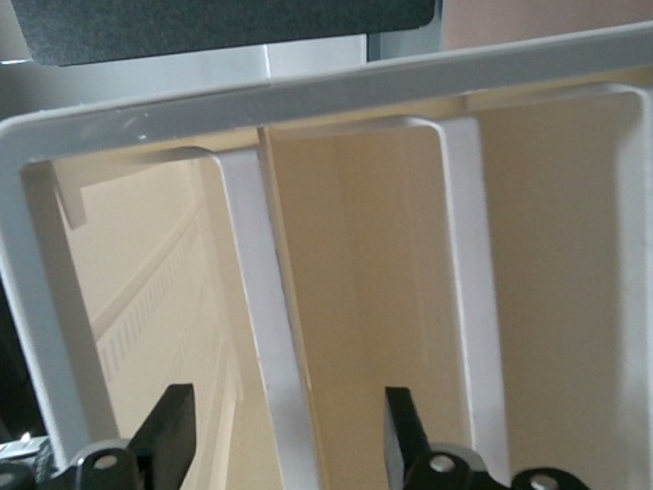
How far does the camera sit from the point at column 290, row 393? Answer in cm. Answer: 17.2 cm
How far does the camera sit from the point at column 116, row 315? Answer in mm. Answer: 207 mm
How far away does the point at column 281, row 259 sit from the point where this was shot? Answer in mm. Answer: 166 mm
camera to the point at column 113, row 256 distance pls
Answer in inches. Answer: 8.4 in
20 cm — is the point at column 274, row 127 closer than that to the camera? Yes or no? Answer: yes
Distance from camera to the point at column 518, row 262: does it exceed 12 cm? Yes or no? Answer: yes
